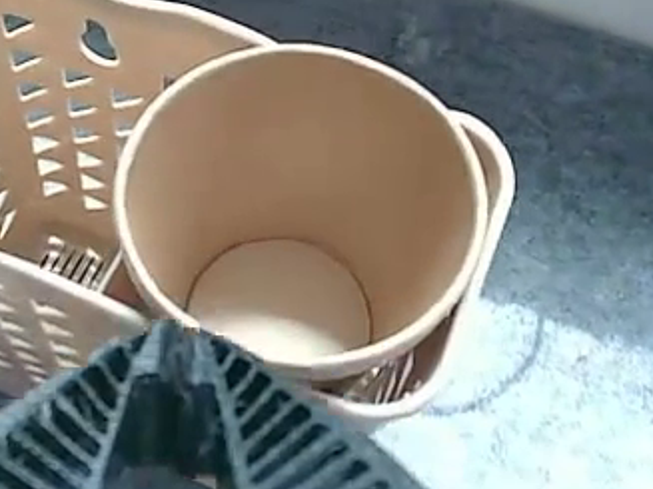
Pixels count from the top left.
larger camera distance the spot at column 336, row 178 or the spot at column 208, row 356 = spot at column 336, row 178
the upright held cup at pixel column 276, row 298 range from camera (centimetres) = 25
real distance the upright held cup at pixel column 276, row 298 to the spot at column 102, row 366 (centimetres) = 13
